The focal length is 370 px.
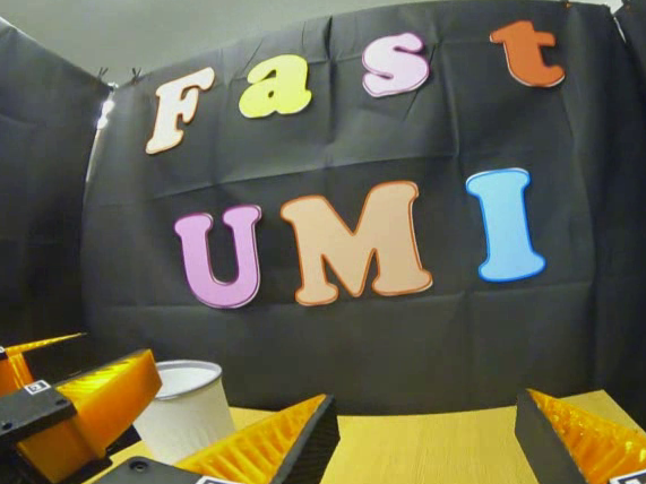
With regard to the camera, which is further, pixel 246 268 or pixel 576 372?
pixel 246 268

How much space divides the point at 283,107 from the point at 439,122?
0.376 m

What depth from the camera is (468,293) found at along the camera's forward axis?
2.304ft

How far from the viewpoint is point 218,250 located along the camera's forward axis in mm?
886

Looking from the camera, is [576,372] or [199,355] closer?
[576,372]

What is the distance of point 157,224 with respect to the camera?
951 millimetres

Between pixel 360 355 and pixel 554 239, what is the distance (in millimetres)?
501

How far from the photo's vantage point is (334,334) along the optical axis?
785mm

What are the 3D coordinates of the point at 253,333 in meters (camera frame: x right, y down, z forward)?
(-0.169, 0.234, 0.846)

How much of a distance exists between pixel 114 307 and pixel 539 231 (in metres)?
1.129

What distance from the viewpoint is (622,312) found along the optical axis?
1.948ft

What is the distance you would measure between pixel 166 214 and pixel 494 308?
2.780 feet

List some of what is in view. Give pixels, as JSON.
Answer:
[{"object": "desktop", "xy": [448, 476]}]

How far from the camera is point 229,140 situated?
35.53 inches

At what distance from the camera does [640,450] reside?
0.063m

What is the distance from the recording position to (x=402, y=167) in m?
0.757

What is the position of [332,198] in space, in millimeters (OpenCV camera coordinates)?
(18, -107, 800)
